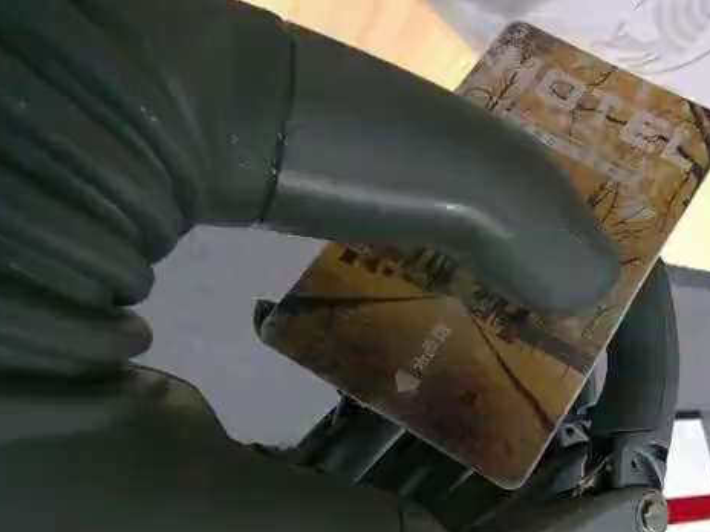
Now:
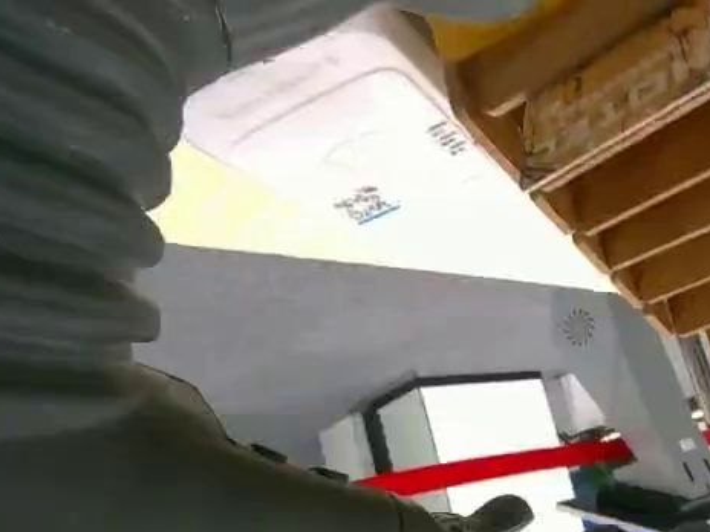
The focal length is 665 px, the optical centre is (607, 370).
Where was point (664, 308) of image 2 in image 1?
out of view
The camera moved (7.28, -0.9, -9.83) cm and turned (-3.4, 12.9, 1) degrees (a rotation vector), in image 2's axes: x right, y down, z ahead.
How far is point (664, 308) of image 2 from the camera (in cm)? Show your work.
Same point in image 1: out of view, so can't triangulate
Depth by eye ≈ 27.6 cm
